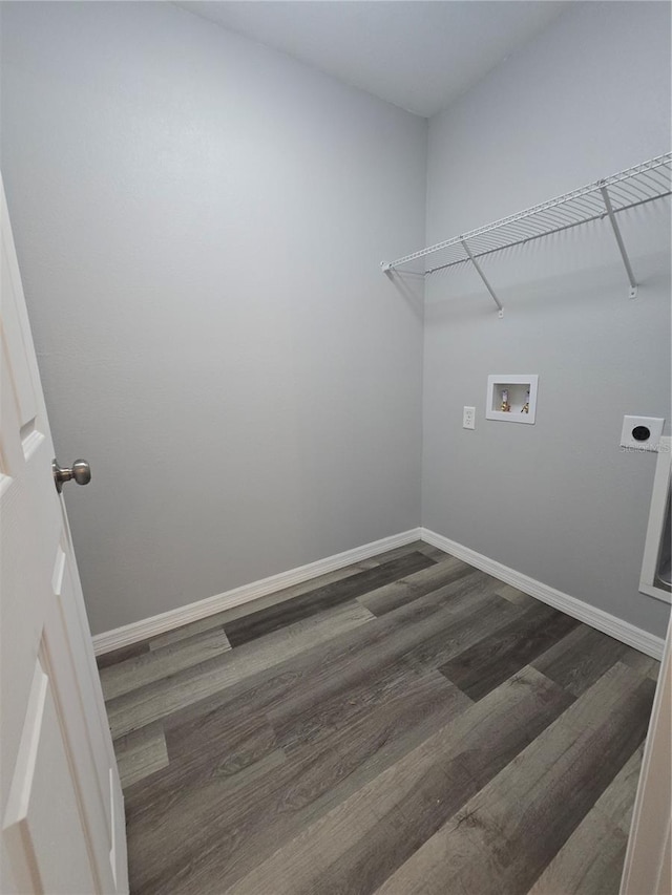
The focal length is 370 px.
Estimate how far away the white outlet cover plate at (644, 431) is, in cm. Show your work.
Endpoints: (621, 431), (662, 435)
Real size ≈ 15.8 cm
Size in pixels = √((662 - 621)² + (435 - 431)²) = 41 px
Depth = focal length × real size / size in pixels = 370 × 15.8 / 41 = 142.6 cm
